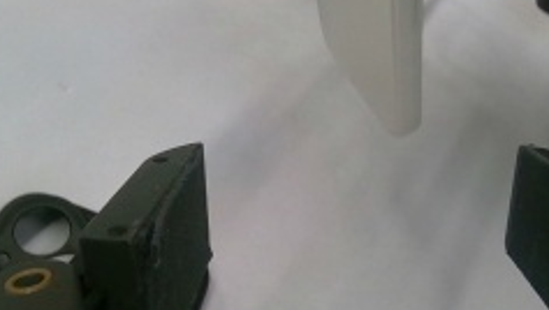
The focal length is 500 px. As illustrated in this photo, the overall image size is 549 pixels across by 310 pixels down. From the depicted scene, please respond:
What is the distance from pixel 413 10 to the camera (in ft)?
0.499

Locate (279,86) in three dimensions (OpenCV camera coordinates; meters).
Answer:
(0.003, -0.036, 0.269)

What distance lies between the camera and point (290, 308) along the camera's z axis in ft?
0.657

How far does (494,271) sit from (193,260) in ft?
0.636

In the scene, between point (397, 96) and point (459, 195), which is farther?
point (459, 195)

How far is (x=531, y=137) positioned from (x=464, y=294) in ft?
0.439

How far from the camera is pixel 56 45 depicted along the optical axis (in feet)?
0.798

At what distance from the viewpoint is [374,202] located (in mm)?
243

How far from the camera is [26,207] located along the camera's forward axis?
18.4 cm

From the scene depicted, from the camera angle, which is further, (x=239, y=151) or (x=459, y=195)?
(x=459, y=195)

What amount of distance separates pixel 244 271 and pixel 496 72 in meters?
0.235

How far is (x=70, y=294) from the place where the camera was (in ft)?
0.221

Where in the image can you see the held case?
(374,24)

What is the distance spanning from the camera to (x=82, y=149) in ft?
0.709

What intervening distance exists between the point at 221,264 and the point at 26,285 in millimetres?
134

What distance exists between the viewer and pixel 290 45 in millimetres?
291

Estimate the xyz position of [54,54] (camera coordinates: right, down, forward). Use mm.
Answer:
(-101, -46, 240)

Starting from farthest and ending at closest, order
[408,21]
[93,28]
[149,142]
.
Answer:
[93,28], [149,142], [408,21]
